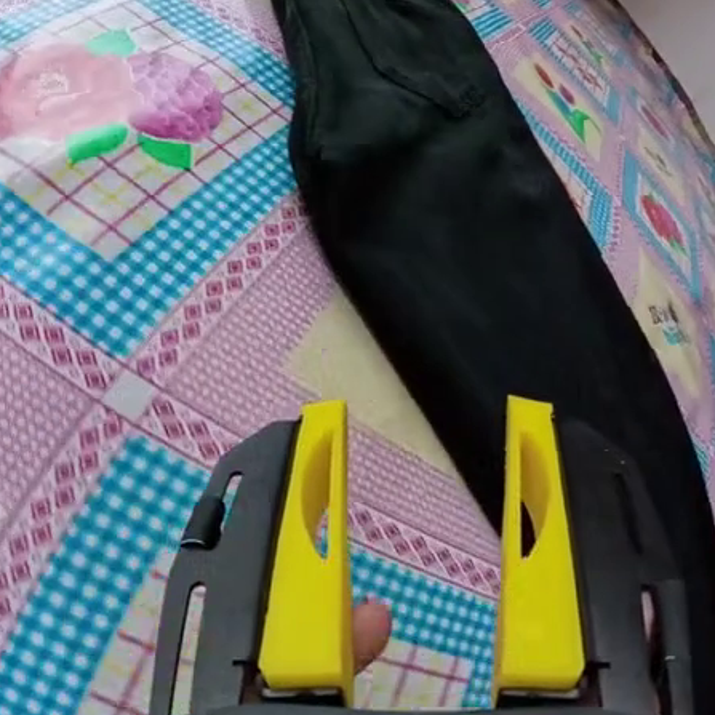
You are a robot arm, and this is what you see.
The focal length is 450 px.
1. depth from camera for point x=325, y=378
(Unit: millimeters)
222 millimeters.
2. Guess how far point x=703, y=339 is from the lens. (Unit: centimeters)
I'd say 53.3 centimeters.
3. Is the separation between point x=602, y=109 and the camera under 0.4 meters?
no
